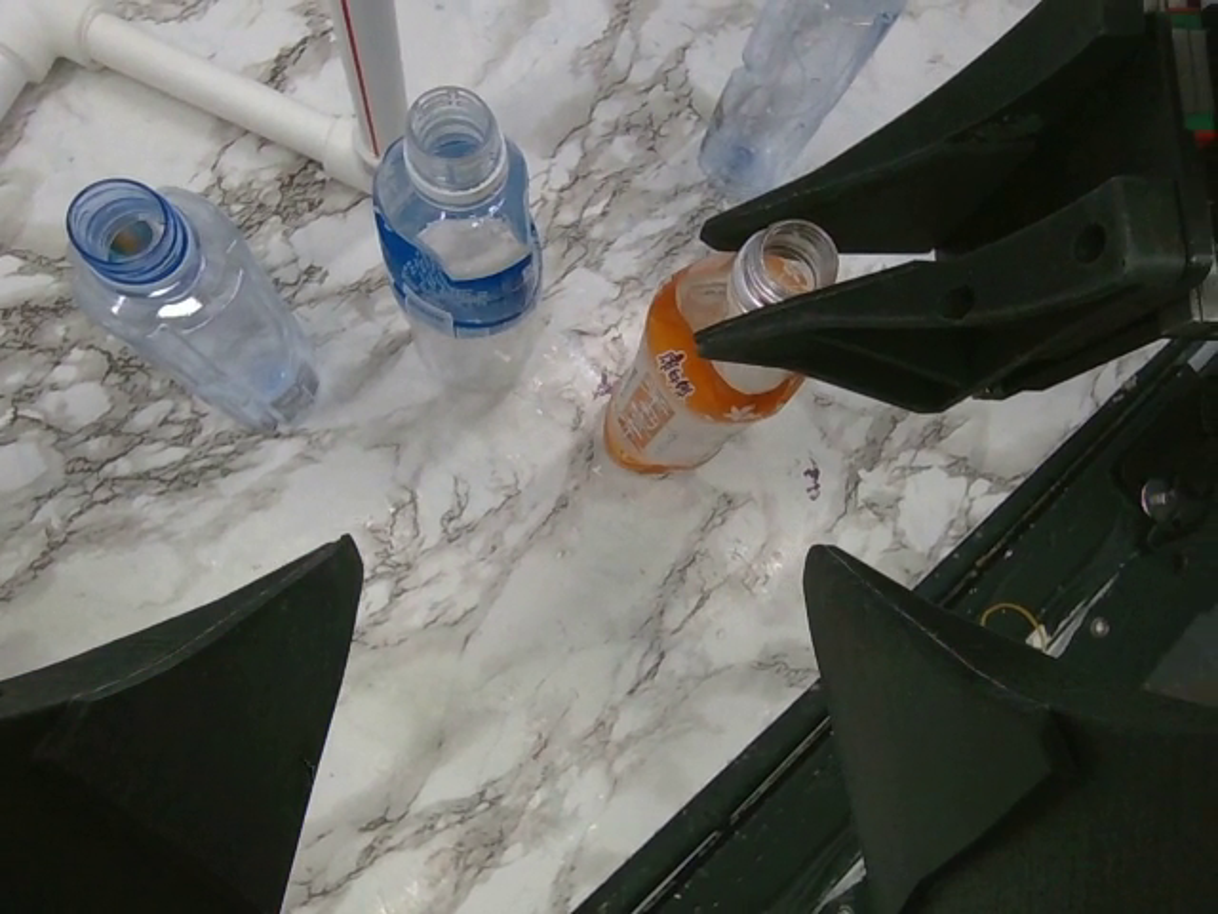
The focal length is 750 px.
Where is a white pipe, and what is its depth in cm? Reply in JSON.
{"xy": [387, 84], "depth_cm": 32.4}
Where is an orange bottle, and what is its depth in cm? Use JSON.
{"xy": [678, 404], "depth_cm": 28.1}
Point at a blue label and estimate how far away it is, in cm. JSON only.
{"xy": [484, 305], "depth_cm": 27.6}
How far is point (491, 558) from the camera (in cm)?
40.4
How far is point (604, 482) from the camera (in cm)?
42.3
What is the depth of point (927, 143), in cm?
19.3
